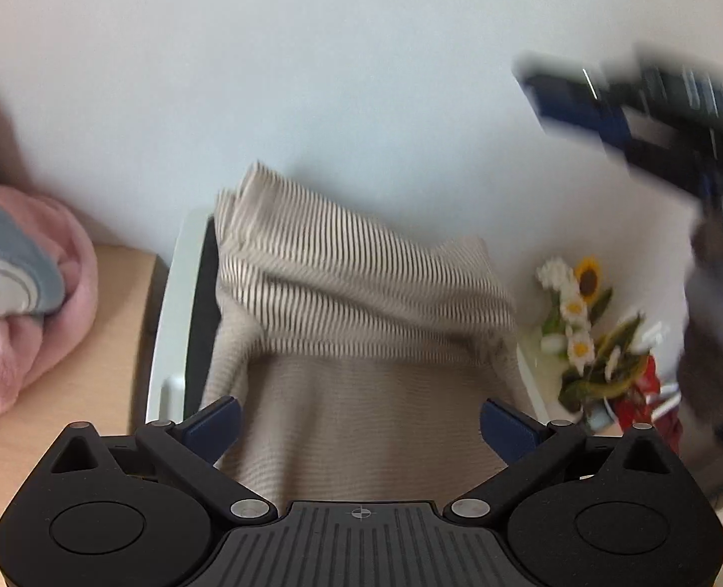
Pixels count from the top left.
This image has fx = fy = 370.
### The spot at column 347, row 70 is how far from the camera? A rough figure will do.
12 inches.

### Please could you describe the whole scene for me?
A beige ribbed cloth or garment lies partly folded over on a dark surface with a pale green edge, against a plain pale wall. Something soft and pink with a grey-blue part is on a wooden surface to the left, and there are white, yellow and red flowers to the right. A black gripper is at the bottom of the view, and a blurry dark mechanical part is at the upper right.

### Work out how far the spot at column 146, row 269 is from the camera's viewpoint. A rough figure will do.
16 inches.

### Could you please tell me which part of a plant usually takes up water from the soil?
The roots

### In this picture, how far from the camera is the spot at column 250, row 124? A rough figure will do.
13 inches.

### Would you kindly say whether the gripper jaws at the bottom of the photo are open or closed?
They are open

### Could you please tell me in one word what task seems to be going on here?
Folding

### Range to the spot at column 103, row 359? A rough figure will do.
12 inches.

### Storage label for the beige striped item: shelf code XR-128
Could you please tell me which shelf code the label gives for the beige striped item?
XR-128

